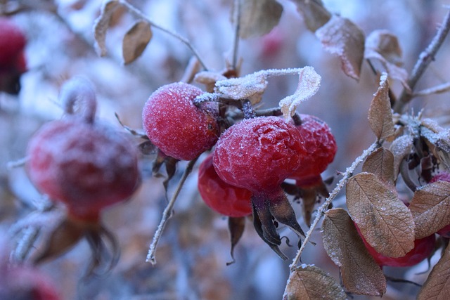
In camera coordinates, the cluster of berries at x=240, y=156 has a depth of 160 mm.
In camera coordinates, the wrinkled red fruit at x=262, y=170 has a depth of 160 mm.
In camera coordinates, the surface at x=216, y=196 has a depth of 180 mm.
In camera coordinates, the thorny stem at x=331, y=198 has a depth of 167 mm.
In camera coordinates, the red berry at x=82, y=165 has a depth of 155 mm.
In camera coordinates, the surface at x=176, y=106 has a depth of 167 mm.
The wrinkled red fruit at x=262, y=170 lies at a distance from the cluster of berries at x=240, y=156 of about 7 mm.
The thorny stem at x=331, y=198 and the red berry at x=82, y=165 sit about 63 mm from each other.
